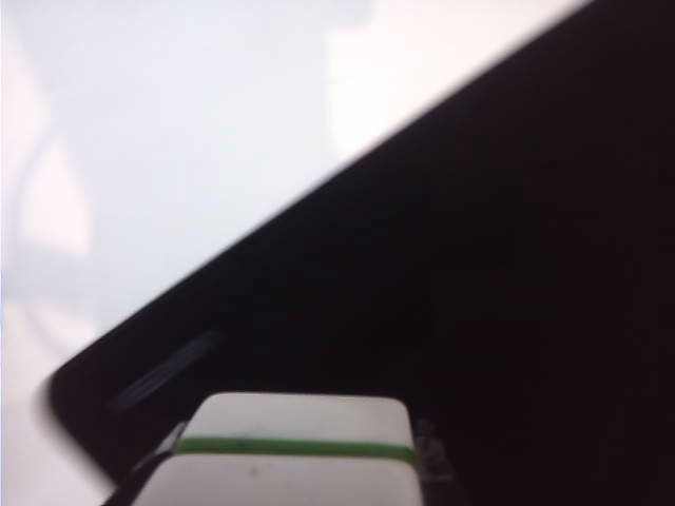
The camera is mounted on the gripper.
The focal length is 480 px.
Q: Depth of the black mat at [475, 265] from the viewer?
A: 18.3 cm
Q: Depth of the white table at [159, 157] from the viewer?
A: 16.2 cm
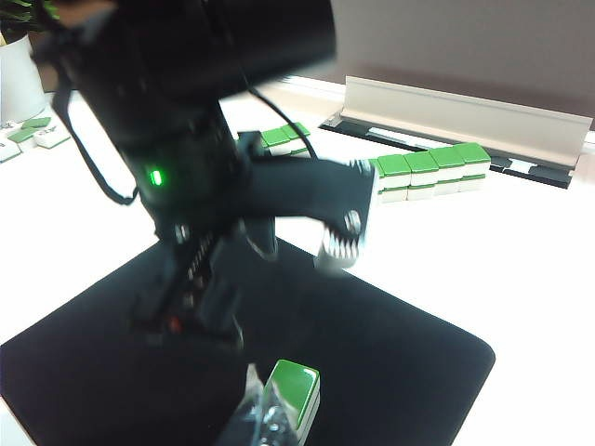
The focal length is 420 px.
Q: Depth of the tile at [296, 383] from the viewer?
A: 29.9 cm
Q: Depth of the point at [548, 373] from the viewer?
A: 34.3 cm
